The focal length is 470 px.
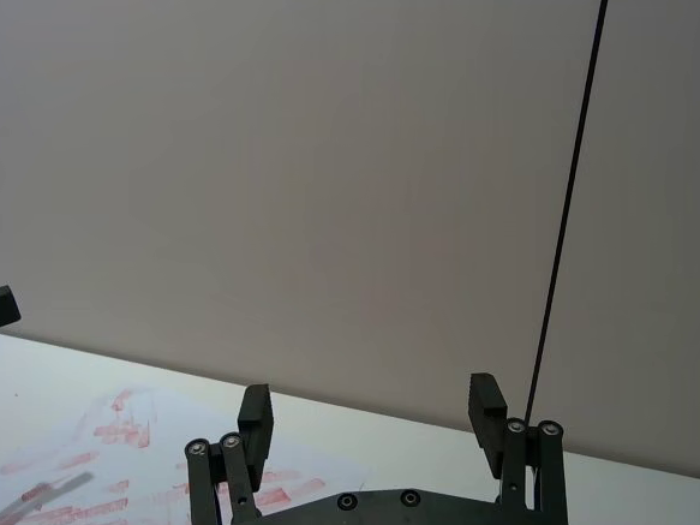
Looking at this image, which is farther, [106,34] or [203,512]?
[106,34]

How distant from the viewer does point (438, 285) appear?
411 mm

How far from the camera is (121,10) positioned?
15.83 inches

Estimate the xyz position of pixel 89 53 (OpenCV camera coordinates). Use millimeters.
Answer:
(-234, -188, 428)

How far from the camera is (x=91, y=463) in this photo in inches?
16.09

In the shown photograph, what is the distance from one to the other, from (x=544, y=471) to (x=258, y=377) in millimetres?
422

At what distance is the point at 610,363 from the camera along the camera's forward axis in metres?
0.390

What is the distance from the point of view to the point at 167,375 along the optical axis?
533mm

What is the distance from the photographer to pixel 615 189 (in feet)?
1.108

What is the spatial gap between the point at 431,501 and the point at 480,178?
0.293m

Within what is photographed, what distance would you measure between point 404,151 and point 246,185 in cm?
14.8

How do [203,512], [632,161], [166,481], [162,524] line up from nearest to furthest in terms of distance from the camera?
1. [203,512]
2. [632,161]
3. [162,524]
4. [166,481]

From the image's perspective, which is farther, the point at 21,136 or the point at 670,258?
the point at 21,136

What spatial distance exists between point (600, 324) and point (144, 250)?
1.449 ft

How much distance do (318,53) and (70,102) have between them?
0.259 metres

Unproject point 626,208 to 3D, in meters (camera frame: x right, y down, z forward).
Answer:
(0.201, -0.039, 0.340)

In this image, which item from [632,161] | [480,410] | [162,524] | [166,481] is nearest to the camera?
[480,410]

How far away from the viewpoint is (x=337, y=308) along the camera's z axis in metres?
0.453

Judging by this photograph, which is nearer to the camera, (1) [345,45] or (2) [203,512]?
(2) [203,512]

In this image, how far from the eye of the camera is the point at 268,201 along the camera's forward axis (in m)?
0.431

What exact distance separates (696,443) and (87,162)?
62.0cm

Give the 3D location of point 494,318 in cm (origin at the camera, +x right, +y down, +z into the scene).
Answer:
(12.5, 4.9, 40.7)

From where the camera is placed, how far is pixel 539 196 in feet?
1.168
